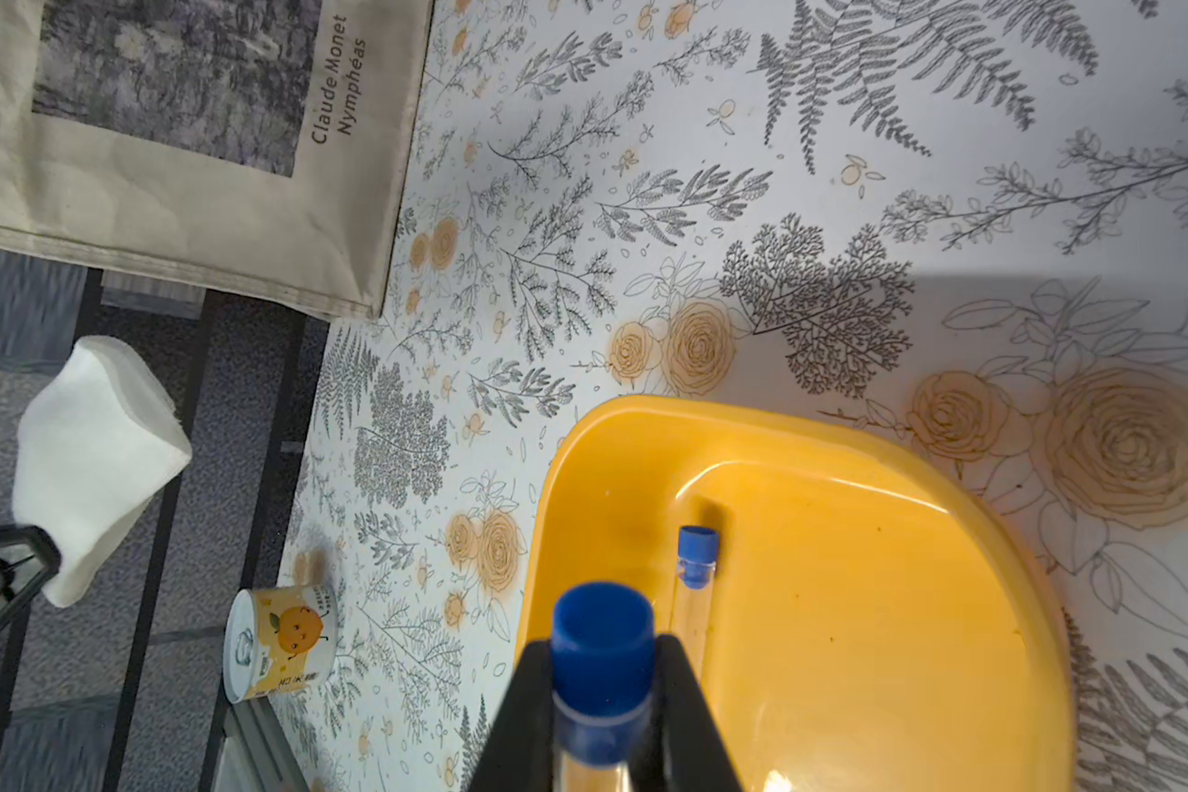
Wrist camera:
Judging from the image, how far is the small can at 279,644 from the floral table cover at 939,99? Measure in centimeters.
It's about 52.4 centimeters.
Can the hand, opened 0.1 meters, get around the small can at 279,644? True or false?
true
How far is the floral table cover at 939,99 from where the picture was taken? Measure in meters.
Depth: 0.213 meters.
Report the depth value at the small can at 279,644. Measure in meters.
The small can at 279,644 sits about 0.457 meters away.
